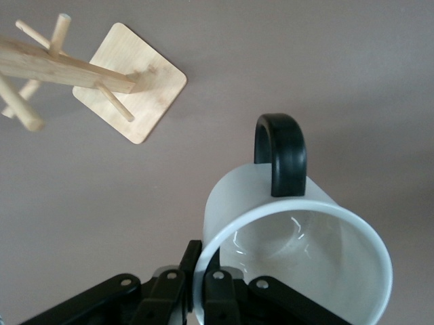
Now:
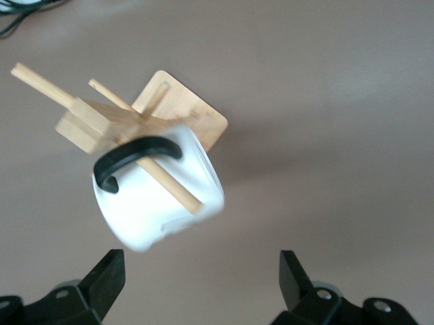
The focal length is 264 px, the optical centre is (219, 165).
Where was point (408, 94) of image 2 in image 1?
[387, 50]
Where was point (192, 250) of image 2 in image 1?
[153, 208]
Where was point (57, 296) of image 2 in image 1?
on the gripper
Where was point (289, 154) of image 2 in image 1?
[252, 114]
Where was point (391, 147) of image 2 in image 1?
[364, 109]
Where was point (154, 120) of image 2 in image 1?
[81, 65]
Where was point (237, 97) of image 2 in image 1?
[197, 51]
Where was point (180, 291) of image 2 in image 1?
[142, 247]
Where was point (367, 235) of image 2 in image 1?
hidden
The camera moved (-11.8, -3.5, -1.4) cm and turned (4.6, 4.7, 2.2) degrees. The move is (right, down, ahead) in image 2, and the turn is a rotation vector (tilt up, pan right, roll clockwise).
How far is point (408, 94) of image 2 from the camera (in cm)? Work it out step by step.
Same point in image 1: (387, 50)
Lens distortion: small
With the camera's turn undone = (387, 50) rotated by (-4.6, -4.7, -2.2) degrees = (350, 74)
Parallax in x = 350 - 408 = -58 px
Pixels from centre = 350 - 219 = 131 px
Depth = (focal length * move right - pixels from centre * move ahead) / parallax = (264 * (-11.8) - 131 * (-1.4)) / (-58) = (-3115.2 - (-183.4)) / (-58) = -2931.8 / (-58) = 50.5 cm
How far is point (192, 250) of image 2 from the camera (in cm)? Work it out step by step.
Same point in image 1: (153, 208)
Lens distortion: small
With the camera's turn undone = (153, 208) rotated by (-4.6, -4.7, -2.2) degrees = (130, 234)
Parallax in x = 130 - 192 = -62 px
Pixels from centre = 130 - 219 = -89 px
Depth = (focal length * move right - pixels from centre * move ahead) / parallax = (264 * (-11.8) - (-89) * (-1.4)) / (-62) = (-3115.2 - 124.6) / (-62) = -3239.8 / (-62) = 52.3 cm
